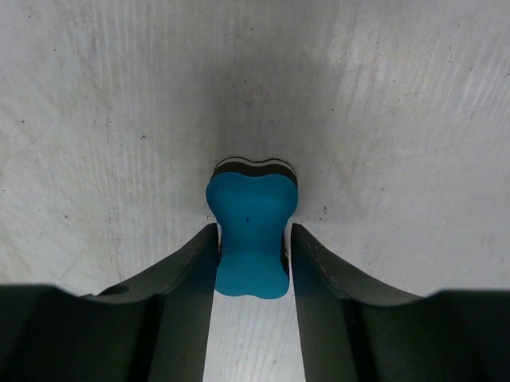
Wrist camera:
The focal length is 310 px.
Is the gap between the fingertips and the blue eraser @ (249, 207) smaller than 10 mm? Nope
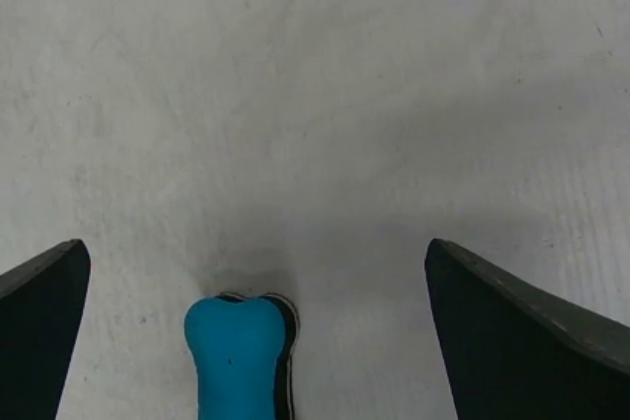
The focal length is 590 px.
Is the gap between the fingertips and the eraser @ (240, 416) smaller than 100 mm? Yep
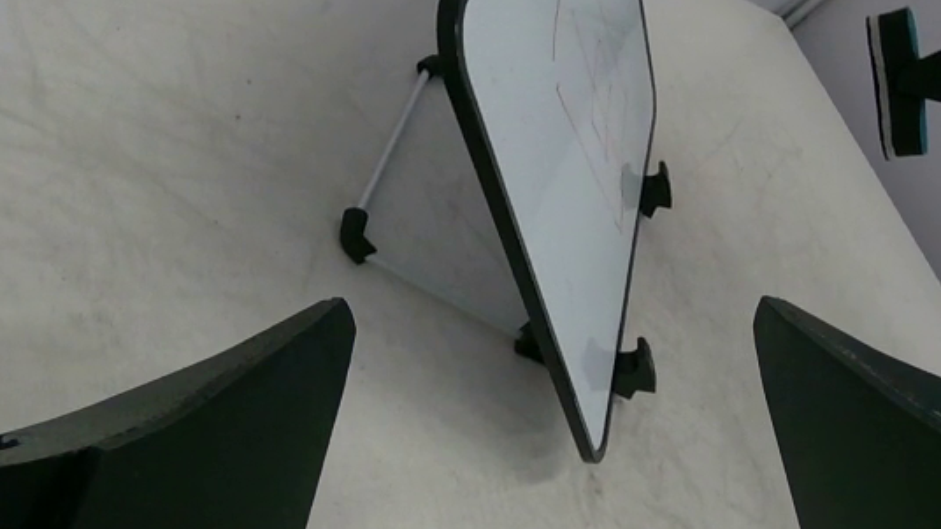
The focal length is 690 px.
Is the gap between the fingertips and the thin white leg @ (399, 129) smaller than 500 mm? Yep
